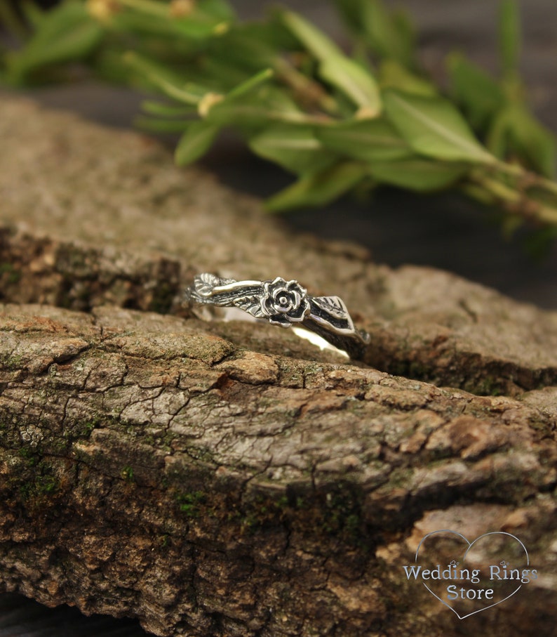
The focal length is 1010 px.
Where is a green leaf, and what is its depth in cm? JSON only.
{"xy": [433, 128], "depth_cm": 12.8}
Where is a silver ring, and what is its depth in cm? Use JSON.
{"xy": [283, 307], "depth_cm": 10.7}
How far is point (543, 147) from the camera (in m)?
0.15
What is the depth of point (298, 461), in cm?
9.4
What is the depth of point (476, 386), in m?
0.11
